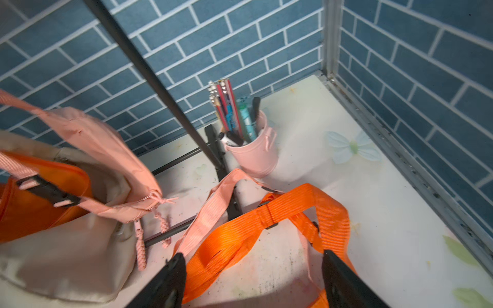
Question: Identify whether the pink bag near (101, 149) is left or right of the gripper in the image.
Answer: Left

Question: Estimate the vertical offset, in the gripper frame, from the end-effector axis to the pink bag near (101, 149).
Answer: Down: 0.046 m

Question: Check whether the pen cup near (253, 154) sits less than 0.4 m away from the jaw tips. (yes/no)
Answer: Yes

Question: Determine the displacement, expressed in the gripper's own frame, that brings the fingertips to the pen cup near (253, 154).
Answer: Right: 0.007 m / down: 0.054 m / forward: 0.239 m

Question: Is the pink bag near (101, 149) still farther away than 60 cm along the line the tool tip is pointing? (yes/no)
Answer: No

